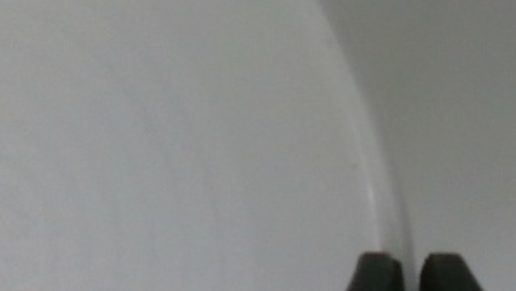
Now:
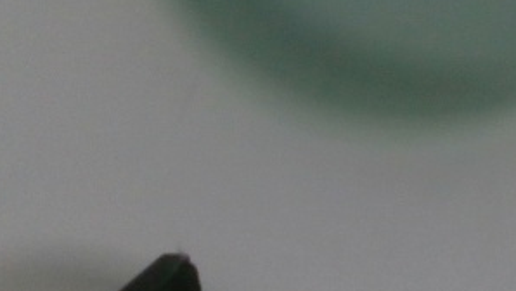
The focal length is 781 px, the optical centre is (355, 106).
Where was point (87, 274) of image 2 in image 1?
out of view
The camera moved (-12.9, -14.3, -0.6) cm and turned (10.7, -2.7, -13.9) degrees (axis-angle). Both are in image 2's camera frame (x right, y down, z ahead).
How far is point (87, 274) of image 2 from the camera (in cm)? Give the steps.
In image 1: out of view, so can't triangulate
Depth by eye: about 24.8 cm
